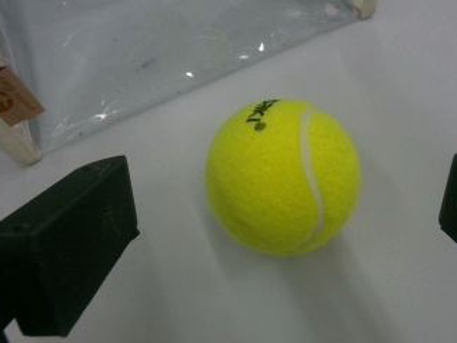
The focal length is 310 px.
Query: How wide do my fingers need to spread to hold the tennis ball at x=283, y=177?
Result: The span of the tennis ball at x=283, y=177 from edge to edge is 0.061 meters.
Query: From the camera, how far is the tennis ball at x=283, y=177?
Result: From the viewpoint of this photo, the tennis ball at x=283, y=177 is 0.107 meters away.
